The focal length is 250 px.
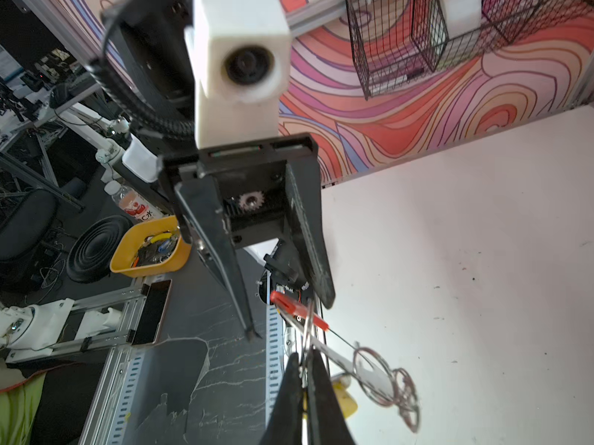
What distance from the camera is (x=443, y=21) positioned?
0.36m

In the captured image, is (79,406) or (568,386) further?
(79,406)

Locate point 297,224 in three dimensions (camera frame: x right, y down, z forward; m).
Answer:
(0.000, 0.002, 0.151)

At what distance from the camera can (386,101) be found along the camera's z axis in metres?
0.62

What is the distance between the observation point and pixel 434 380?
41.6cm

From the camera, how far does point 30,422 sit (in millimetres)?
639

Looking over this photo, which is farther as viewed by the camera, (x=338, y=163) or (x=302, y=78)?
(x=338, y=163)

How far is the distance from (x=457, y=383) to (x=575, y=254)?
309mm

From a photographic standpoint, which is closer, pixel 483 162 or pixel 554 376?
pixel 554 376

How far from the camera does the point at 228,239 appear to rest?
0.13 m

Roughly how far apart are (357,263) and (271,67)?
51.5 centimetres

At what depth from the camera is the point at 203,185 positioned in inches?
5.45

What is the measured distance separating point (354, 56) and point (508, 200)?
43.4cm

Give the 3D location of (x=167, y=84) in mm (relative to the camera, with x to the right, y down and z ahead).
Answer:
(-90, -89, 174)

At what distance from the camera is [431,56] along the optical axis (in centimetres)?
42.1

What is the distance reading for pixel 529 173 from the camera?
0.55 m

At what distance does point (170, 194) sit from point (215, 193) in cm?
3.4
